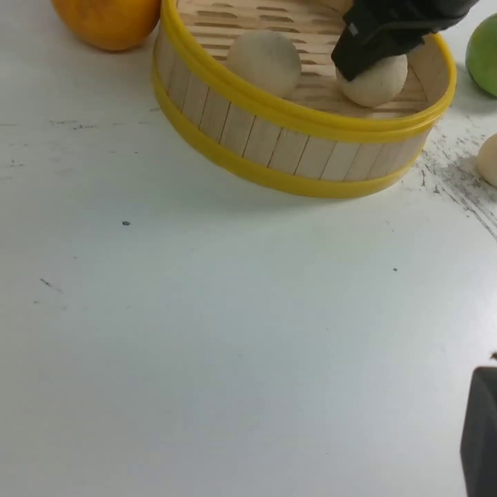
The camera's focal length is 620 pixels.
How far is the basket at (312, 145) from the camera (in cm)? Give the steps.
Actual size ~ 21.1 cm
Edges: (157, 99), (451, 99)
Apparent size = 451 - 157 = 294 px
Depth = focal length * actual size / apparent size = 620 * 21.1 / 294 = 44.5 cm
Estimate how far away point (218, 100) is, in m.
0.40
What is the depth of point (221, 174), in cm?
43.2
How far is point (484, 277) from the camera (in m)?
0.44
